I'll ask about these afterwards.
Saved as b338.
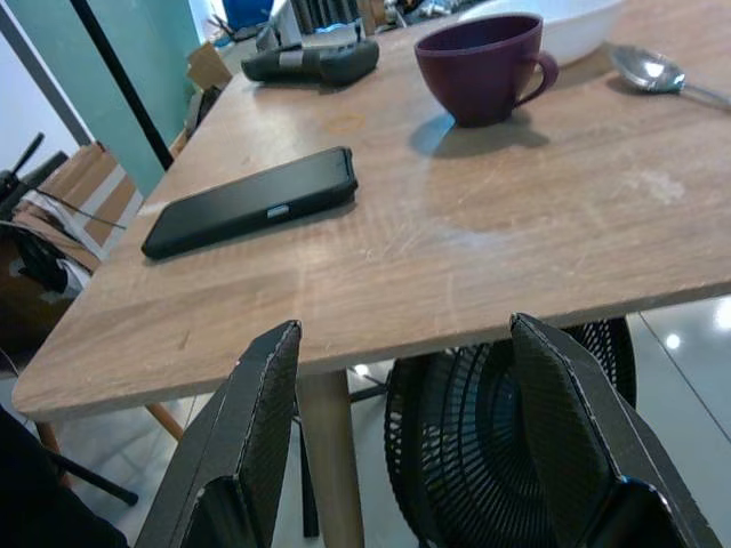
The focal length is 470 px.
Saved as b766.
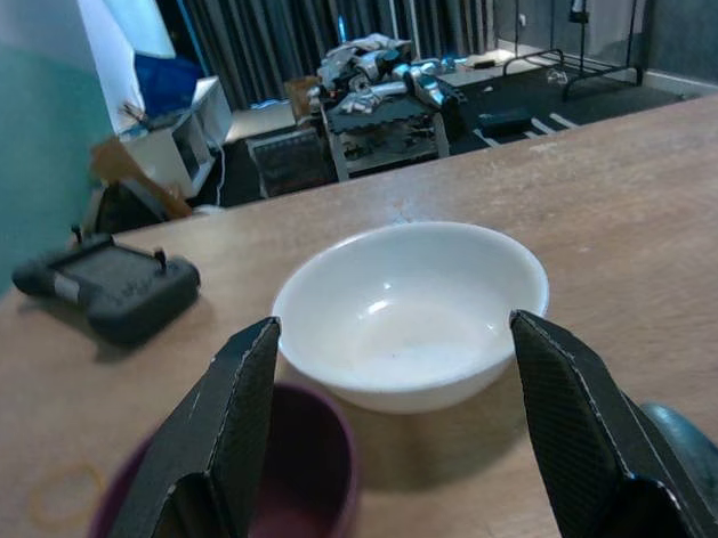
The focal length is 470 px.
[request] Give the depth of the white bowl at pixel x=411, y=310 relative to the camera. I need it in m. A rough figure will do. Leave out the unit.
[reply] 0.29
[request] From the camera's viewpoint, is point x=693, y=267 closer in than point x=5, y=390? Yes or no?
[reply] Yes.
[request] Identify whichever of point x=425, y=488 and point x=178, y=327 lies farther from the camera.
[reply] point x=178, y=327
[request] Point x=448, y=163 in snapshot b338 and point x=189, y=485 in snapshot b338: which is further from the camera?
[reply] point x=448, y=163 in snapshot b338
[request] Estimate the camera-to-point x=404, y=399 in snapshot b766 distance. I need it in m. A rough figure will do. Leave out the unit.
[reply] 0.21
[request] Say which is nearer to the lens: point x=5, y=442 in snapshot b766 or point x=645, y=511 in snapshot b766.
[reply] point x=645, y=511 in snapshot b766
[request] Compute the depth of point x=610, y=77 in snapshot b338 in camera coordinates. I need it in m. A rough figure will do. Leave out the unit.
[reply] 0.37
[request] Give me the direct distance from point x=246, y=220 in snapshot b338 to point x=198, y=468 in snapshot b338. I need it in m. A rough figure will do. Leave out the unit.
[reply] 0.28
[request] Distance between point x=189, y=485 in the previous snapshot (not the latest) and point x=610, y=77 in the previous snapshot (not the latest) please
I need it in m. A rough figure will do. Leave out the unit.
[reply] 0.43
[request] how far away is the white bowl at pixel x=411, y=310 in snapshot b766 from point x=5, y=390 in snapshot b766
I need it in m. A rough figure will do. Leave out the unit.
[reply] 0.30
